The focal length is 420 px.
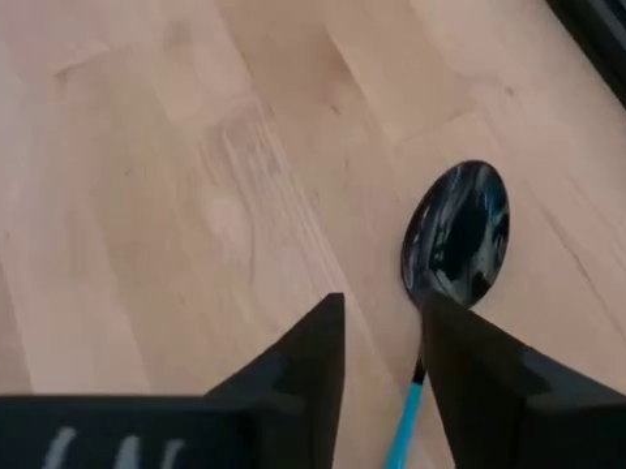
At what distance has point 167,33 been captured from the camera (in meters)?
0.224

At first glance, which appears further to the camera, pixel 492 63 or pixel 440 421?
pixel 492 63

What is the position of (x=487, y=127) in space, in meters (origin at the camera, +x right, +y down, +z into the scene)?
(0.081, -0.050, 0.192)

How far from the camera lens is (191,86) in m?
0.214

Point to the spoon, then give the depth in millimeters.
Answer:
(457, 235), 157 millimeters

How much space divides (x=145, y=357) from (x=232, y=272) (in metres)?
0.049

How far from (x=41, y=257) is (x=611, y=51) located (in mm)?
279

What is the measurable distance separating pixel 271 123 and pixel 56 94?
4.37 inches

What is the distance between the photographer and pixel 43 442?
0.123 ft

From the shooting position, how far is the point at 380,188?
0.620 ft

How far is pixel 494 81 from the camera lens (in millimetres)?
198

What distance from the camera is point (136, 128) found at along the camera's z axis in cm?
21.0

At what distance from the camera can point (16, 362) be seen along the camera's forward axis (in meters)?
0.183

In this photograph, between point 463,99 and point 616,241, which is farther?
point 463,99

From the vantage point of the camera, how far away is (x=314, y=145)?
7.79 inches

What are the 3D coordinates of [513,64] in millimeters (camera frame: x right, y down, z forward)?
(98, -83, 200)

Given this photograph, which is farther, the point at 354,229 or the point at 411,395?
the point at 354,229

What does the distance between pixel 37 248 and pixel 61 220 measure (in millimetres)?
16
